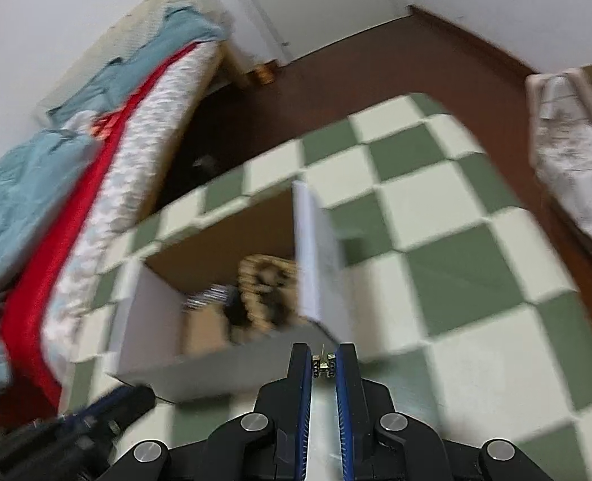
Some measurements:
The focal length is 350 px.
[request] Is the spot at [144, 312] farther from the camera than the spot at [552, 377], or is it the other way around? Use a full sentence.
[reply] Looking at the spot at [144, 312] and the spot at [552, 377], the one further back is the spot at [144, 312].
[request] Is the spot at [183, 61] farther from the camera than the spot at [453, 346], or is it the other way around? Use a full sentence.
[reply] Looking at the spot at [183, 61] and the spot at [453, 346], the one further back is the spot at [183, 61].
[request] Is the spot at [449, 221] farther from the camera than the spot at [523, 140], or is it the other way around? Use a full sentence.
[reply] Looking at the spot at [449, 221] and the spot at [523, 140], the one further back is the spot at [523, 140].
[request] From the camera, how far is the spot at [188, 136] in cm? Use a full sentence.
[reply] From the viewpoint of this photo, the spot at [188, 136] is 206.3 centimeters away.
